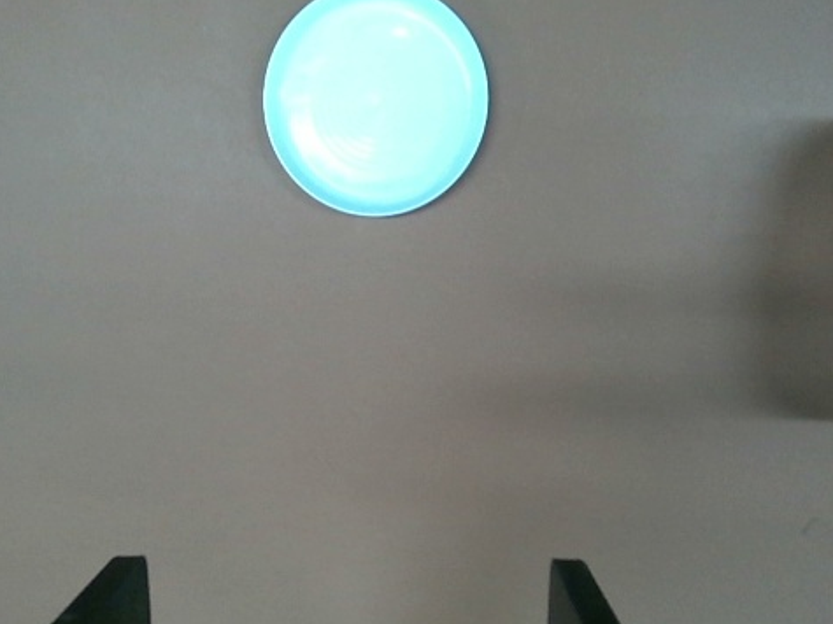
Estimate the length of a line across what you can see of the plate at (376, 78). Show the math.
Physical size ≈ 18.6 cm
Opposite edges: (263, 99), (488, 99)
Size in the image = 488 - 263 = 225 px
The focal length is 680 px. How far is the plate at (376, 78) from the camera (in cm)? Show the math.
Depth = focal length × physical size / size in the image = 680 × 18.6 / 225 = 56.2 cm
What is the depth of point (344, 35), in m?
0.558
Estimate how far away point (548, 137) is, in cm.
57.1
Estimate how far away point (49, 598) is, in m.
0.690
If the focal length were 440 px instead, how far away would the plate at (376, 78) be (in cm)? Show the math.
Depth = focal length × physical size / size in the image = 440 × 18.6 / 225 = 36.4 cm
